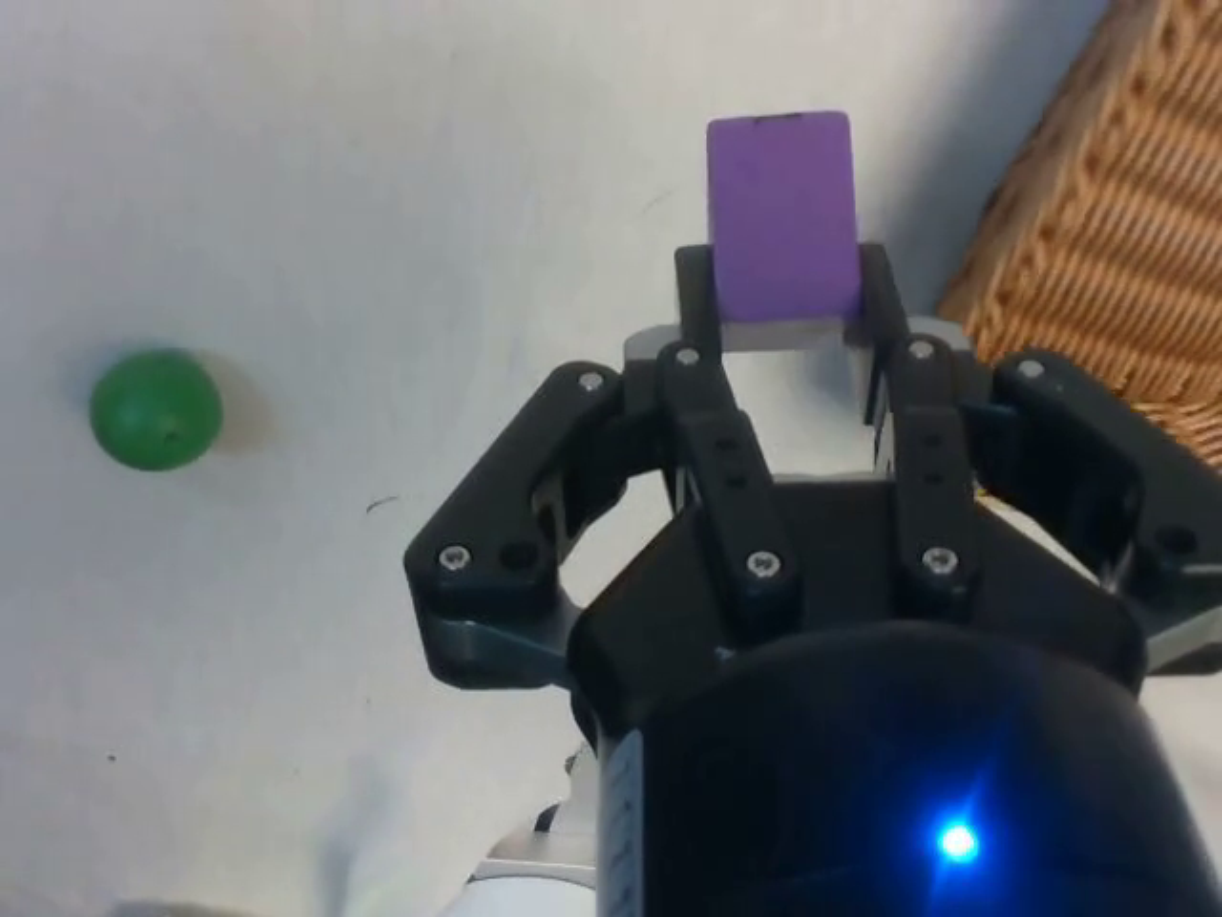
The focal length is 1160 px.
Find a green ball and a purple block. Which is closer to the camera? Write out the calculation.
Green ball: at (155, 409), depth ≈ 40.6 cm
Purple block: at (783, 211), depth ≈ 20.8 cm
Compare the depths: 20.8 < 40.6
Closer: purple block
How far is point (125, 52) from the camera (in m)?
0.37
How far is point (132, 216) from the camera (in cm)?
40.2
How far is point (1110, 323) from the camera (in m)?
0.43
